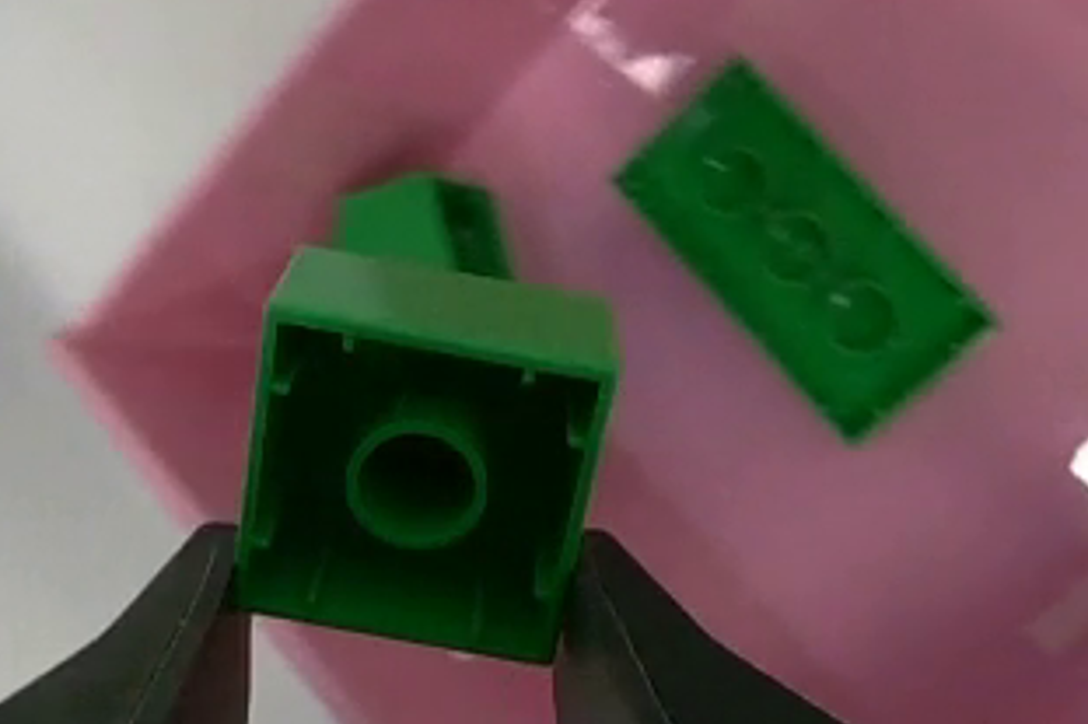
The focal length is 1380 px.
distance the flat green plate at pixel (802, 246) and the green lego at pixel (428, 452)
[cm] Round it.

12 centimetres

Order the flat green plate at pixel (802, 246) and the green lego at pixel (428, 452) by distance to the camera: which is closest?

the green lego

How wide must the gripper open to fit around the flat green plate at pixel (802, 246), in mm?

31 millimetres

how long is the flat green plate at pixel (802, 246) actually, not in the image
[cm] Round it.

6 centimetres

